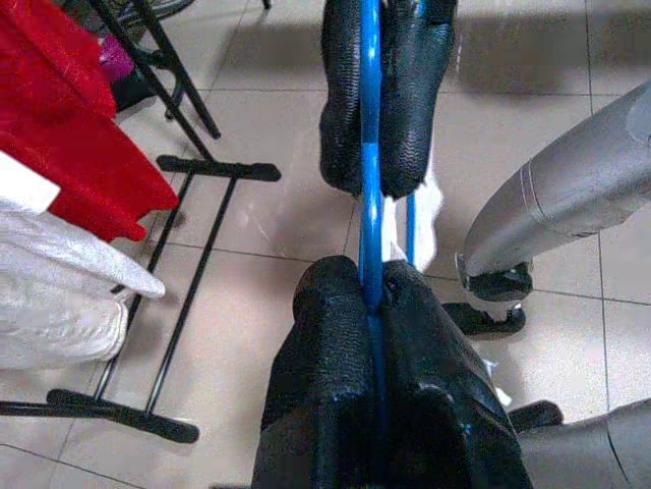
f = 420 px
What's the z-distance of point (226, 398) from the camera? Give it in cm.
84.5 centimeters.
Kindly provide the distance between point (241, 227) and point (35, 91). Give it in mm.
509 millimeters.
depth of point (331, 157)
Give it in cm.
10.2 centimeters.
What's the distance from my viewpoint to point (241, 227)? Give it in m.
0.994 meters.
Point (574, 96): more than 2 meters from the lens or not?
No.
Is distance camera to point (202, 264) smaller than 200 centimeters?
Yes.
